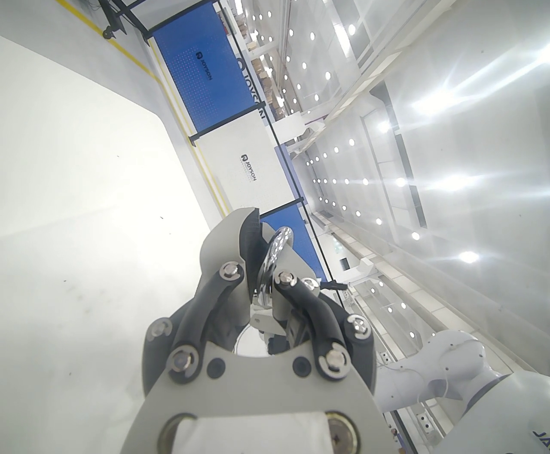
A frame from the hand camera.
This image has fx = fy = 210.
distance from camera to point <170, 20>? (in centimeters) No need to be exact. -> 246 cm or so.
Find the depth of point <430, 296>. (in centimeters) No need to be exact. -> Around 467 cm.
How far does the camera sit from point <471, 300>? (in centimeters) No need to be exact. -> The camera is 385 cm from point <471, 300>.
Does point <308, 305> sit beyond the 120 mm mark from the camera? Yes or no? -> No
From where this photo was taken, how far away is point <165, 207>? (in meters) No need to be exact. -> Depth: 0.45 m.
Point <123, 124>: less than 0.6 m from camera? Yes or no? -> Yes
